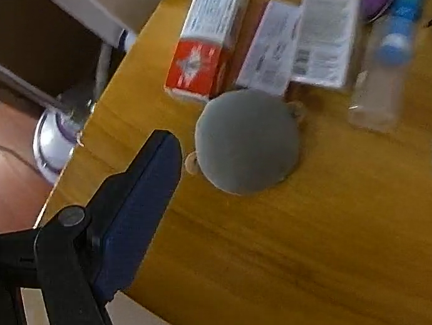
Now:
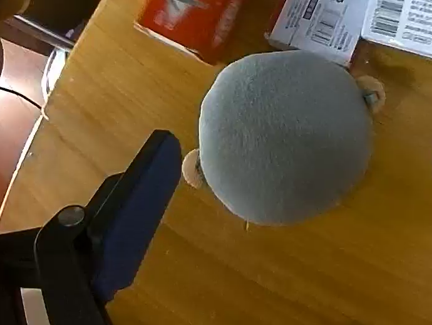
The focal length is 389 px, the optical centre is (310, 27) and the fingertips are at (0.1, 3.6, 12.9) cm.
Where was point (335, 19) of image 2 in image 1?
[274, 70]
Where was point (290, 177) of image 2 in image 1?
[249, 160]
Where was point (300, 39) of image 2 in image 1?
[254, 82]
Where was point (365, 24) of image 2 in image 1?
[290, 70]
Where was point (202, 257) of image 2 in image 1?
[195, 226]
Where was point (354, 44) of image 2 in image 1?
[286, 84]
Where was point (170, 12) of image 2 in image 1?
[186, 76]
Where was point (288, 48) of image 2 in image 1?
[247, 88]
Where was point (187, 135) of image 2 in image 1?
[186, 139]
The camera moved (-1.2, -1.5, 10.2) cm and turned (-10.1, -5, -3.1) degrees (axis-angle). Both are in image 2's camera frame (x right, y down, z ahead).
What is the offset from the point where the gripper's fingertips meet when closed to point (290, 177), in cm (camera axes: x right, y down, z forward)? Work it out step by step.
Same point in image 1: (249, 160)
Lens distortion: small
Corrected for the turn = (249, 160) rotated by (10.1, 5, 3.1) degrees = (280, 84)
Shift in y = 84 - 177 = -93 px
Pixels from centre = 84 - 27 = 57 px
Depth = (focal length * move down - pixels from centre * move ahead) / shift = (389 * (-1.5) - 57 * 10.2) / (-93) = (-583.5 - 581.4) / (-93) = -1164.9 / (-93) = 12.5 cm
Right of the camera: about -0.7 cm
Down from the camera: about 5.1 cm
Offset = (right, down, depth) - fingertips = (-0.7, 5.1, 12.5) - (0.1, 3.6, 12.9) = (-0.8, 1.5, -0.4) cm
Between the fingers? maybe
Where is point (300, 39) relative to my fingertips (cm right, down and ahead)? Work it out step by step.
Same point in image 1: (254, 82)
Lens distortion: small
Corrected for the turn = (254, 82) rotated by (10.1, 5, 3.1) degrees = (288, 11)
Shift in y = 11 - 39 = -28 px
Pixels from centre = 11 - 27 = -16 px
Depth = (focal length * move down - pixels from centre * move ahead) / shift = (389 * (-1.5) - (-16) * 10.2) / (-28) = (-583.5 - (-163.2)) / (-28) = -420.3 / (-28) = 15.0 cm
Right of the camera = (x - centre x) * depth / focal length = (300 - 310) * 15.0 / 389 = -0.4 cm
Down from the camera = (y - centre y) * depth / focal length = (39 - 27) * 15.0 / 389 = 0.5 cm
Offset = (right, down, depth) - fingertips = (-0.4, 0.5, 15.0) - (0.1, 3.6, 12.9) = (-0.5, -3.1, 2.1) cm
Between the fingers? no
